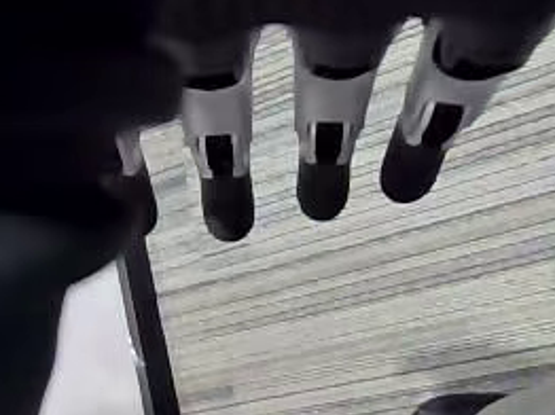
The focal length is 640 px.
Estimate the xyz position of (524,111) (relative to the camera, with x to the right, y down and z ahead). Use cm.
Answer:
(22.5, -8.4, 62.5)

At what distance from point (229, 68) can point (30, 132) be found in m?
0.075

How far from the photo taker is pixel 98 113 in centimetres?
5.5

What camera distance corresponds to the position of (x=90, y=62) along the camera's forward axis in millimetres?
52

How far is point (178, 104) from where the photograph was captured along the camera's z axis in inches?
2.74

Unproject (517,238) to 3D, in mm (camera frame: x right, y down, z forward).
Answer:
(218, 30, 596)

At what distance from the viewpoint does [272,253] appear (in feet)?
2.238

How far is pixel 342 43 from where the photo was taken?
122 mm

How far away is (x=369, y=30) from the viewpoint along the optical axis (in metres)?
0.085

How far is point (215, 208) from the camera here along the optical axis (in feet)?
0.588

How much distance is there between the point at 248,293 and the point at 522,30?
0.594 meters

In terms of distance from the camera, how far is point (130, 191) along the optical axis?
0.067 meters

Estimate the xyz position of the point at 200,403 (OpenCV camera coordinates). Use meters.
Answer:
(-0.084, 0.213, 0.672)

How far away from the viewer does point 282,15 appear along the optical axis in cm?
7.8

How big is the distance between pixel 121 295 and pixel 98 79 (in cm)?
68.8

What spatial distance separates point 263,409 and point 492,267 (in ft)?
0.870
